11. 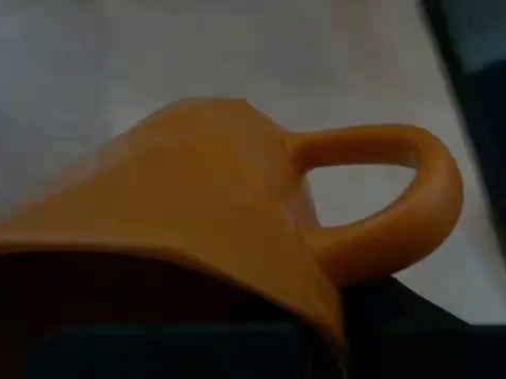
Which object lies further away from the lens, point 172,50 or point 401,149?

point 172,50

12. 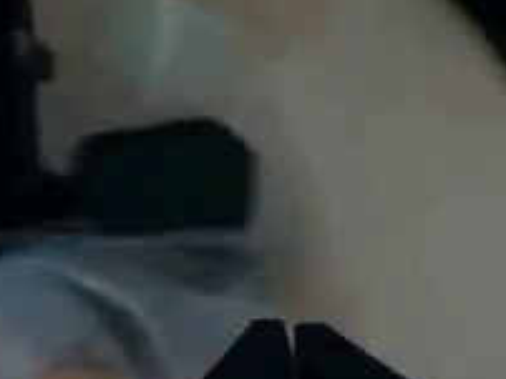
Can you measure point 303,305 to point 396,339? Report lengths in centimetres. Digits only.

2.9

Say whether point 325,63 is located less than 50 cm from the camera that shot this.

Yes

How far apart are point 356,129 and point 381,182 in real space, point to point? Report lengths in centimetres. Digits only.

2.0

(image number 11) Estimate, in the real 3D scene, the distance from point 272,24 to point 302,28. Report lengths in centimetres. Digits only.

2.3

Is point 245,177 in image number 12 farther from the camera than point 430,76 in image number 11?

No

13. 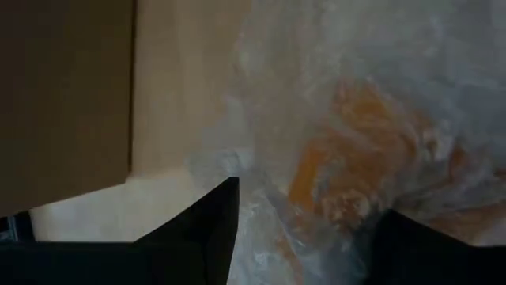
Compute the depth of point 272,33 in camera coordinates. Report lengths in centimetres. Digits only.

18.8

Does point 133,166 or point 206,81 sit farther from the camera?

point 133,166

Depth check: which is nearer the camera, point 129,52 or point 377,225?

point 377,225

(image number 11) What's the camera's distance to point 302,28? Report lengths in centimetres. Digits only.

25.1

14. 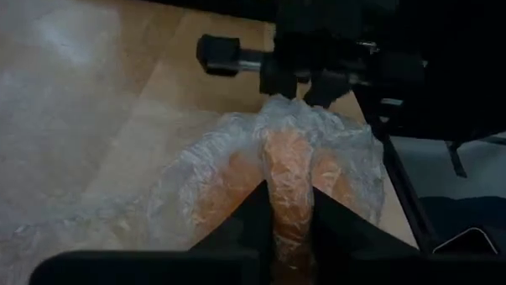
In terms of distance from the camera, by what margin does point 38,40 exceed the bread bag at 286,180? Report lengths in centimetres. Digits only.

19.3

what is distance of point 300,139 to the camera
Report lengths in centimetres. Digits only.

9.4

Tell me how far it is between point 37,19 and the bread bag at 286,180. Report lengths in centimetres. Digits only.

36.1

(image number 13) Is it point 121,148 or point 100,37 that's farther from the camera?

point 121,148

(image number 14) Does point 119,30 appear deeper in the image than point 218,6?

No

